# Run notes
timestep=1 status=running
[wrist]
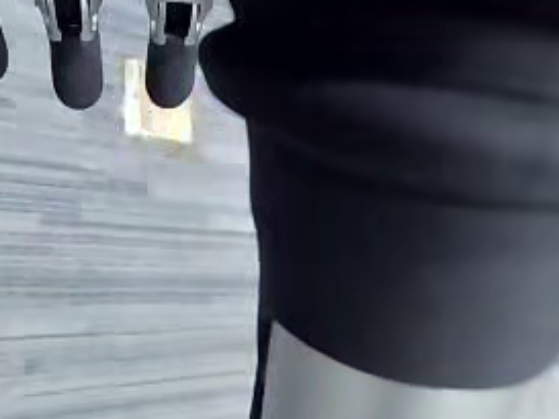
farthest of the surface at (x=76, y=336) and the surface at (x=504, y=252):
the surface at (x=76, y=336)
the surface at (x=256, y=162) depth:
7.7 cm
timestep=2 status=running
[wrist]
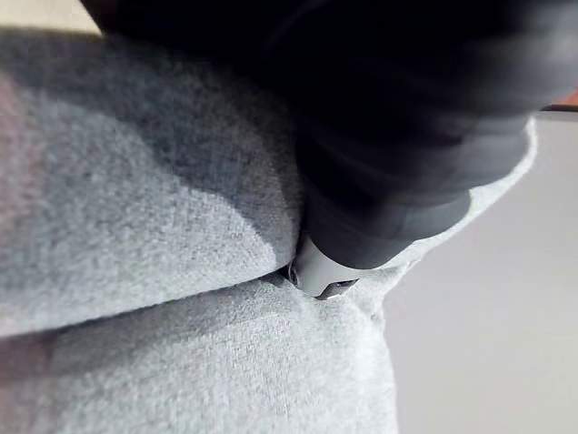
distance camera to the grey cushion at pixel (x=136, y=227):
5.8 cm
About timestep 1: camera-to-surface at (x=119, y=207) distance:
68.7 cm
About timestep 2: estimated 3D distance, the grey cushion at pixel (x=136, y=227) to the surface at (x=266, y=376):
6.0 cm
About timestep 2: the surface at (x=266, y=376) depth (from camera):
8.5 cm
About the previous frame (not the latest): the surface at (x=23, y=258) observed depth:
60.1 cm
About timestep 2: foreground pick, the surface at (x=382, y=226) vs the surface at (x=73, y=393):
the surface at (x=382, y=226)
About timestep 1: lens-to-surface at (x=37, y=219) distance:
61.5 cm
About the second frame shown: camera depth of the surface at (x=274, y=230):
6.6 cm
